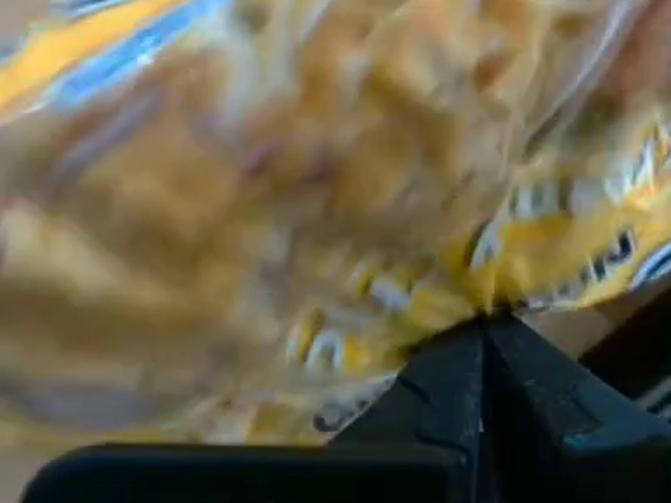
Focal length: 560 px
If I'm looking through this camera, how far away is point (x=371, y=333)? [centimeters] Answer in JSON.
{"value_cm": 8.4}
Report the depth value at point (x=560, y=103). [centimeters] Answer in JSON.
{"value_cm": 6.8}
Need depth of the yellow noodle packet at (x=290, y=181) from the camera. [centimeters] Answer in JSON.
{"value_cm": 6.2}
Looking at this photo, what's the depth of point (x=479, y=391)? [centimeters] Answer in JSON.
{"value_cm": 7.6}
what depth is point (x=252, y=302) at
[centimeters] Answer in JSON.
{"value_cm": 7.2}
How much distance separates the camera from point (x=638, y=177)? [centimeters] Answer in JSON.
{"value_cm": 7.9}
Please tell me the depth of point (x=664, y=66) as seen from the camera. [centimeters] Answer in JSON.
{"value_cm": 7.1}
